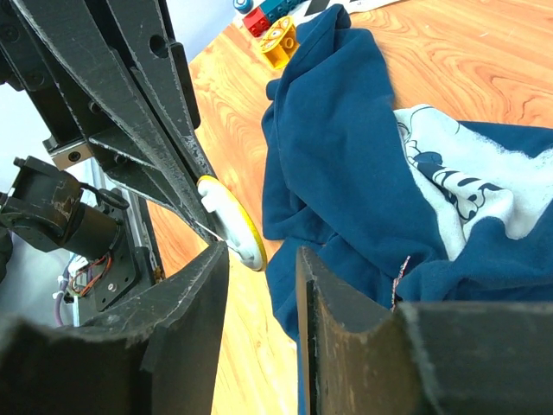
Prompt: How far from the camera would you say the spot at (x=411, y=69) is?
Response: 37.1 cm

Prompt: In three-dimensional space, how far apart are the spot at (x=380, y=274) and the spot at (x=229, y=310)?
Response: 15.3 cm

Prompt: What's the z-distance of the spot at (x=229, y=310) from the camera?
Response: 35.1 cm

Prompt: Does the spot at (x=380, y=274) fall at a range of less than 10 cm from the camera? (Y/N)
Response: N

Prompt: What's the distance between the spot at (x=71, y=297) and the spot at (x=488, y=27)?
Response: 58.1 cm

